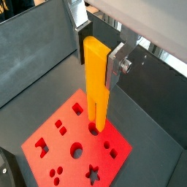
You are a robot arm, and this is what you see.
Operator: How much larger is the depth of the surface at [24, 121] than that of the red block near [73, 146]? Answer in a sentence.
Robot: The distance from the camera to the surface at [24, 121] exceeds that to the red block near [73, 146] by 0.079m.
Operator: How much larger is the depth of the surface at [145, 122] than that of the surface at [166, 177]? Answer in a sentence.
Robot: The distance from the camera to the surface at [145, 122] exceeds that to the surface at [166, 177] by 0.078m.
Operator: Estimate how far from the lens the surface at [46, 146] is. Answer in a sentence.
Robot: The surface at [46, 146] is at a depth of 0.368m.
Operator: Estimate the distance between the camera and the surface at [42, 150]. Answer in a sentence.
Robot: Relative to the camera, the surface at [42, 150] sits at a depth of 0.331m.
Operator: what depth is the surface at [181, 176] at
Answer in a sentence.
Robot: The camera is separated from the surface at [181, 176] by 0.312m.
Operator: What's the distance between the surface at [166, 177] and the red block near [73, 146]? Answer in a sentence.
Robot: The real-world distance between the surface at [166, 177] and the red block near [73, 146] is approximately 0.284m.
Operator: I'd like the distance from the camera to the surface at [177, 179]. Answer in a sentence.
Robot: The surface at [177, 179] sits 0.313m from the camera.
